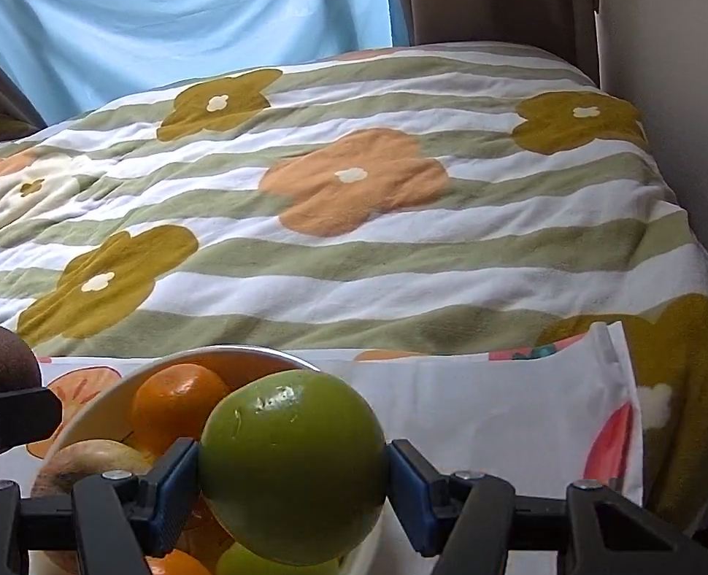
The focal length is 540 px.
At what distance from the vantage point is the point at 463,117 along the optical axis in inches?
35.90

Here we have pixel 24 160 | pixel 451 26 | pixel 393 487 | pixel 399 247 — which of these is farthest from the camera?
pixel 451 26

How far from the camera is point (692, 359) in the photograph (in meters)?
0.475

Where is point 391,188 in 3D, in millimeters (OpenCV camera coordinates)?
(57, -145, 795)

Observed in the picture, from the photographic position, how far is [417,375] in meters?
0.329

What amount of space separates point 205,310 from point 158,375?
36.8 centimetres

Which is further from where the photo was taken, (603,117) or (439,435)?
(603,117)

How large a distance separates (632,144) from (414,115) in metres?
0.386

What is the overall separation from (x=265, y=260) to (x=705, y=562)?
68.5 cm

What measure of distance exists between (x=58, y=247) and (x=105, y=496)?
0.930 m

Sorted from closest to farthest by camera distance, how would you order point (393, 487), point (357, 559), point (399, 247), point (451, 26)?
point (393, 487) < point (357, 559) < point (399, 247) < point (451, 26)

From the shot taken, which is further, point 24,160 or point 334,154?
point 24,160

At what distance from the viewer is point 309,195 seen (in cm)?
80.9

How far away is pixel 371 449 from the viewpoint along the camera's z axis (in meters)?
0.125

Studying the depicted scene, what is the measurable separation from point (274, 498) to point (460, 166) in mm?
763

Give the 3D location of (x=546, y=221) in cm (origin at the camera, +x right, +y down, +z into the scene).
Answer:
(25.2, -8.8, 68.0)

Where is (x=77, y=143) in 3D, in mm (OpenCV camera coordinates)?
(-644, -353, 1141)

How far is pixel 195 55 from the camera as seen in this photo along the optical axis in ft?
4.802

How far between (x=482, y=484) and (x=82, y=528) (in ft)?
0.236

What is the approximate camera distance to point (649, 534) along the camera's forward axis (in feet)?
0.239

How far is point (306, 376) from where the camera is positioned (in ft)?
0.432

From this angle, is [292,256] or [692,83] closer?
[292,256]

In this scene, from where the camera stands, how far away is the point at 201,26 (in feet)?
4.619
